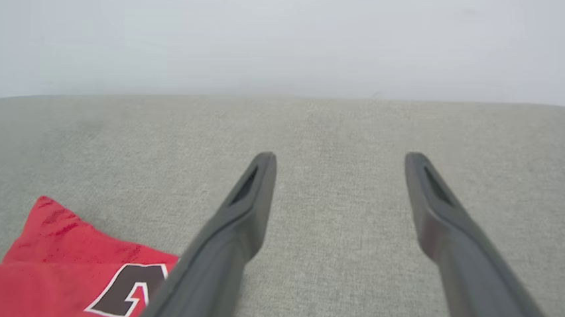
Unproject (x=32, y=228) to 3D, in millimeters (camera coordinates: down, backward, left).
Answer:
(57, -294, 202)

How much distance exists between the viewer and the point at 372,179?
0.307 m

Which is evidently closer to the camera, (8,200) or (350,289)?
(350,289)

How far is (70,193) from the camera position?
1.190 ft

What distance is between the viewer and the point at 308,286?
0.237m

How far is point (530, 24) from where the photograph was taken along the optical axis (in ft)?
1.501

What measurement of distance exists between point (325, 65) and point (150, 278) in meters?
0.480

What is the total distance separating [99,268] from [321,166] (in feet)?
0.655

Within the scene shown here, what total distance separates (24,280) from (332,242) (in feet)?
0.726

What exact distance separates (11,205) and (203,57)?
41.2 centimetres

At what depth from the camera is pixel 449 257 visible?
70 mm

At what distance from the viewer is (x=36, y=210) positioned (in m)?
0.303

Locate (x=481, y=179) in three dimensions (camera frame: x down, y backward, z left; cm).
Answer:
(2.1, -28.4, -18.8)

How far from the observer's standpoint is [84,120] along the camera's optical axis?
19.48 inches

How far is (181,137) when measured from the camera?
0.412 meters

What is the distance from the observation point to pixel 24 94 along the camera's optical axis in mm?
895

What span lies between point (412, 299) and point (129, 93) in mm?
757

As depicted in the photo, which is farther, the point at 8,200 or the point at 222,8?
the point at 222,8

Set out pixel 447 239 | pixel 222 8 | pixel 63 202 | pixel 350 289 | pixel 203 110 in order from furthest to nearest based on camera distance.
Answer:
pixel 222 8, pixel 203 110, pixel 63 202, pixel 350 289, pixel 447 239

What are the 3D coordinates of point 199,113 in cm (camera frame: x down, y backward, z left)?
(-6.2, -46.2, 11.1)

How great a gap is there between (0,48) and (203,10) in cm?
54.1

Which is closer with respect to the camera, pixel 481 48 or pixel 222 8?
pixel 481 48

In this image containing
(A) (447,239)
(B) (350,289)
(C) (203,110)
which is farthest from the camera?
(C) (203,110)
